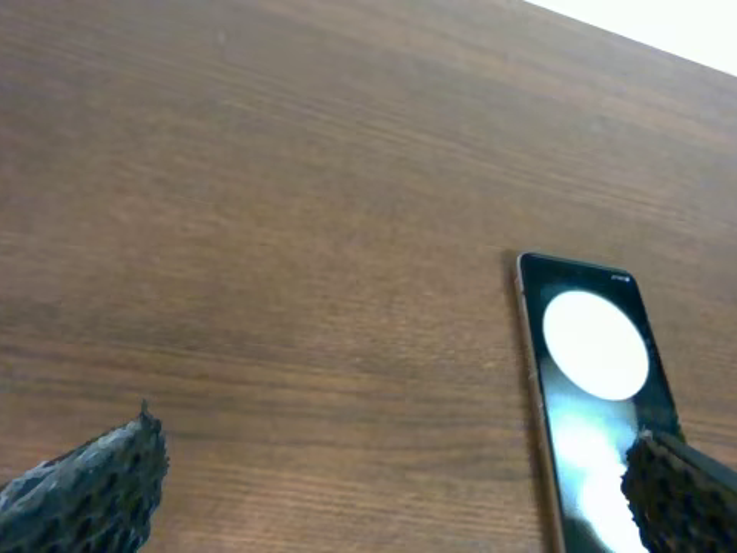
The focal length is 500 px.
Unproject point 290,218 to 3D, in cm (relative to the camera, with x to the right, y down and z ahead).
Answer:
(-3.6, -2.7, 24.2)

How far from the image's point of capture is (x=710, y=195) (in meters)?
0.34

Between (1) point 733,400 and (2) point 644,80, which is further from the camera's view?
(2) point 644,80

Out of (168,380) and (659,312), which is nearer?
(168,380)

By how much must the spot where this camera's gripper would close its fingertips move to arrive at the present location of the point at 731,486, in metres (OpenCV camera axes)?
(0.046, -0.004, -0.028)

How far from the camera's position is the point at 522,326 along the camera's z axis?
0.768ft

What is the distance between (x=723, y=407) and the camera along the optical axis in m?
0.23

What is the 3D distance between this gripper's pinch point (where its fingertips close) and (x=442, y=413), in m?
0.11

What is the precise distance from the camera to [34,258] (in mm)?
202

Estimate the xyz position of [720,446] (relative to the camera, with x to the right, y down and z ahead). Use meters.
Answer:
(0.166, 0.080, 0.220)

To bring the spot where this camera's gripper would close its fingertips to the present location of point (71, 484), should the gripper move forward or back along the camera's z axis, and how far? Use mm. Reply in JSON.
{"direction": "back", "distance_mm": 22}

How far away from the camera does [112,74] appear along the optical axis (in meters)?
0.27

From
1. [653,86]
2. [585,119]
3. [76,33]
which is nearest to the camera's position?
[76,33]

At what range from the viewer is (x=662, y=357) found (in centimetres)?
24.4

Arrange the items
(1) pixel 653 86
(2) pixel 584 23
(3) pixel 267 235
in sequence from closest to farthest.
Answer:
(3) pixel 267 235 → (1) pixel 653 86 → (2) pixel 584 23

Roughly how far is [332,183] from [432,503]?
0.525ft

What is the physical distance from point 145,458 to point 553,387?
174mm

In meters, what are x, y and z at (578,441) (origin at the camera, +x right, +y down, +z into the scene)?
(0.088, 0.069, 0.201)

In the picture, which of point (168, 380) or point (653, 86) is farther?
point (653, 86)

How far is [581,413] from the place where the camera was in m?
0.21

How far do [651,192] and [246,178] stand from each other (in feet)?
0.87

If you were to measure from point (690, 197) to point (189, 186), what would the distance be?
32.5 cm

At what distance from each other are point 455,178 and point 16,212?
0.21 m

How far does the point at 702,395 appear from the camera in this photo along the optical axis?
0.23 meters

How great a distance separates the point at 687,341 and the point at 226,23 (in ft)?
1.09

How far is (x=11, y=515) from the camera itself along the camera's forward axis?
0.210ft

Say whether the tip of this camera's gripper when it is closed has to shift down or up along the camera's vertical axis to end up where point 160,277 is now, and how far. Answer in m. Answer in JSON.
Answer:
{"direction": "up", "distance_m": 0.034}
